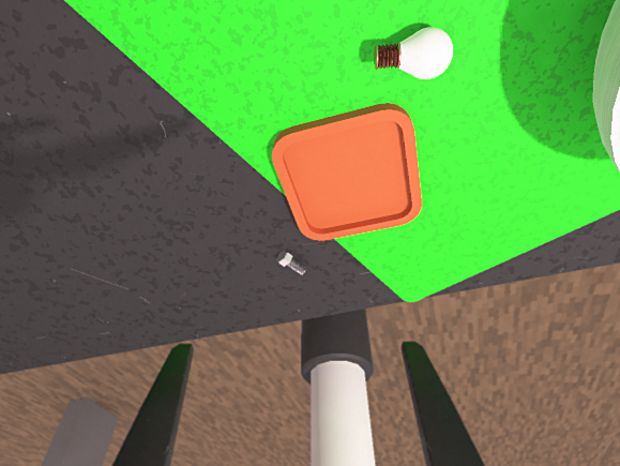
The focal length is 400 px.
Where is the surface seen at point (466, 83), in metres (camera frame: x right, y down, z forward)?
(0.103, -0.098, 0.265)

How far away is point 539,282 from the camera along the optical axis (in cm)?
151.5

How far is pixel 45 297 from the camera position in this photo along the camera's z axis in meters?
0.42

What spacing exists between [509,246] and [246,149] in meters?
0.25

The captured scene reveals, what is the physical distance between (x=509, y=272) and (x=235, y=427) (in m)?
2.46

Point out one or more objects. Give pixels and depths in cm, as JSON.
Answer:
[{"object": "bulb", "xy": [418, 54], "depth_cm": 22.8}, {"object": "bolt", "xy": [290, 261], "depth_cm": 37.0}, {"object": "tray", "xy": [350, 171], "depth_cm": 30.8}]

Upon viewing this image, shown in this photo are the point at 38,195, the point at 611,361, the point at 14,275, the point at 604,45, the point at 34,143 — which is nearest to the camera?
the point at 604,45

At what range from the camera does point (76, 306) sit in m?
0.43

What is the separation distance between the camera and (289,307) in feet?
1.42

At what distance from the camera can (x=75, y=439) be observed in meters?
2.04

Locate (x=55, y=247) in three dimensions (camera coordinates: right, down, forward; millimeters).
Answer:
(-237, 14, 368)

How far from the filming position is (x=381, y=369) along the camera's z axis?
1963 millimetres

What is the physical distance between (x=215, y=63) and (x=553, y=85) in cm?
22.1

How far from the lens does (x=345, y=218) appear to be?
1.117ft

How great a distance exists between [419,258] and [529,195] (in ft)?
0.35

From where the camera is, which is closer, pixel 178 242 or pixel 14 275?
pixel 178 242

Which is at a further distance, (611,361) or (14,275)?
(611,361)

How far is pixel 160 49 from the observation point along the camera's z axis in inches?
9.76
